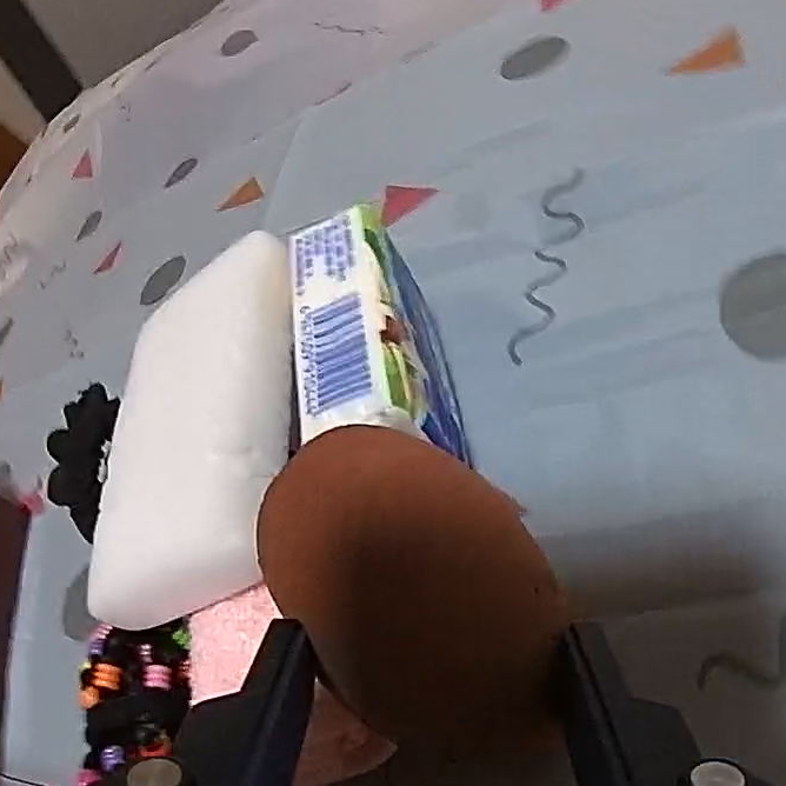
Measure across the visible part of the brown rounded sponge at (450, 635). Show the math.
Physical size ≈ 6.5 cm
Opposite edges: (317, 437), (524, 745)
Size in the image = √((524 − 317)² + (745 − 437)²) = 371 px
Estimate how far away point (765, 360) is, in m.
0.152
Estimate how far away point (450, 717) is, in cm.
11.6
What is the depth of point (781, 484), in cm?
13.8
